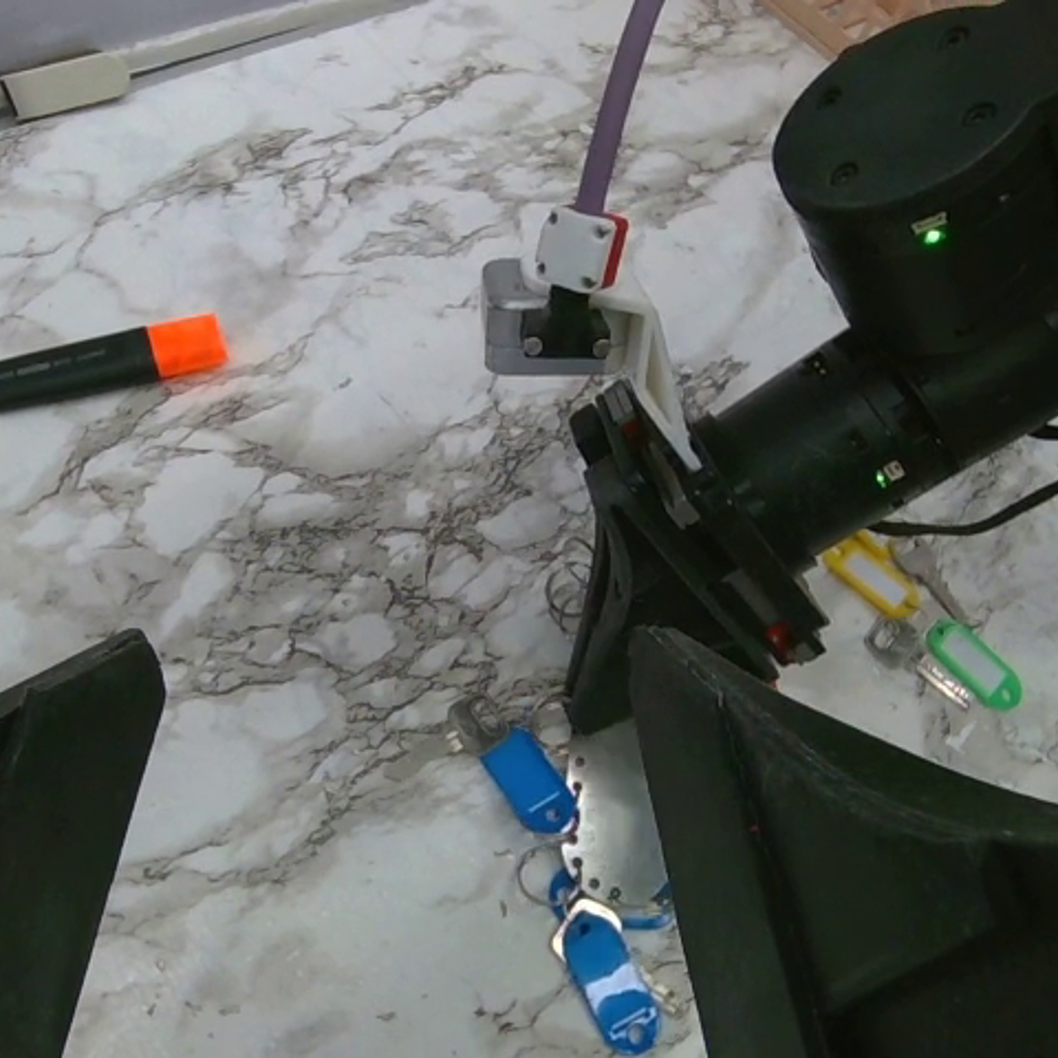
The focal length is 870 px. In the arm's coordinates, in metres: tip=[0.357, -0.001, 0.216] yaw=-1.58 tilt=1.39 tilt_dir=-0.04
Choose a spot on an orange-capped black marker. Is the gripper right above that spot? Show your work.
Orange-capped black marker: pixel (166, 351)
Going straight down, the gripper lands at: (349, 851)
Gap right in the image: about -0.092 m
Gap up in the image: about 0.211 m
Image right, in the arm's axes = (cos(yaw), sin(yaw)) = (cos(-1.58), sin(-1.58)) = (-0.009, -1.000)
Image up, in the arm's axes = (-sin(yaw), cos(yaw)) = (1.000, -0.009)
Move = gap right * image right + gap up * image up = -0.092 * (-0.009, -1.000) + 0.211 * (1.000, -0.009) = (0.212, 0.090) m
Target = tip + move = (0.357, -0.001) + (0.212, 0.090) = (0.569, 0.089) m
Length of the move = sqrt(0.212^2 + 0.090^2) = 0.230 m
Lined up (within 0.02 m)? 0.230 >= 0.02, so no
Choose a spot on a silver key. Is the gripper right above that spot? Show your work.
Silver key: pixel (915, 560)
Going straight down, the gripper lands at: (349, 851)
Gap right in the image: about 0.269 m
Gap up in the image: about 0.136 m
Image right, in the arm's axes = (cos(yaw), sin(yaw)) = (cos(-1.58), sin(-1.58)) = (-0.009, -1.000)
Image up, in the arm's axes = (-sin(yaw), cos(yaw)) = (1.000, -0.009)
Move = gap right * image right + gap up * image up = 0.269 * (-0.009, -1.000) + 0.136 * (1.000, -0.009) = (0.134, -0.270) m
Target = tip + move = (0.357, -0.001) + (0.134, -0.270) = (0.491, -0.271) m
Length of the move = sqrt(0.134^2 + (-0.270)^2) = 0.301 m
Lined up (within 0.02 m)? 0.301 >= 0.02, so no
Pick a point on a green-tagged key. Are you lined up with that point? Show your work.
Green-tagged key: pixel (953, 644)
Going straight down, the gripper lands at: (349, 851)
Gap right in the image: about 0.273 m
Gap up in the image: about 0.093 m
Image right, in the arm's axes = (cos(yaw), sin(yaw)) = (cos(-1.58), sin(-1.58)) = (-0.009, -1.000)
Image up, in the arm's axes = (-sin(yaw), cos(yaw)) = (1.000, -0.009)
Move = gap right * image right + gap up * image up = 0.273 * (-0.009, -1.000) + 0.093 * (1.000, -0.009) = (0.091, -0.274) m
Target = tip + move = (0.357, -0.001) + (0.091, -0.274) = (0.448, -0.275) m
Length of the move = sqrt(0.091^2 + (-0.274)^2) = 0.289 m
Lined up (within 0.02 m)? 0.289 >= 0.02, so no
